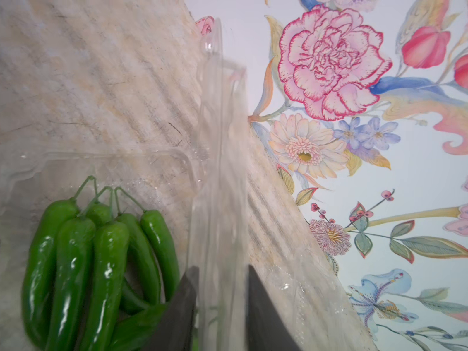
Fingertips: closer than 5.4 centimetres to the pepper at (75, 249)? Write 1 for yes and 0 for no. 0
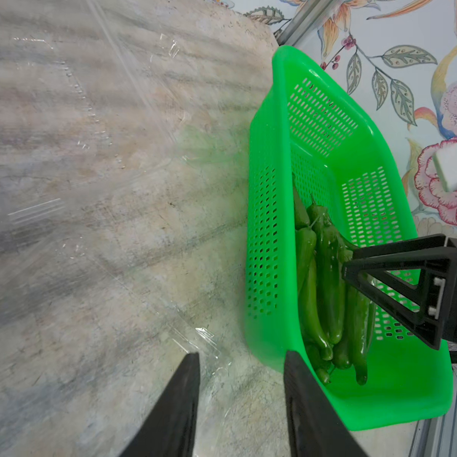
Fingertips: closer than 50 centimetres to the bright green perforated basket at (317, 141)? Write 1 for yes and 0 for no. 1
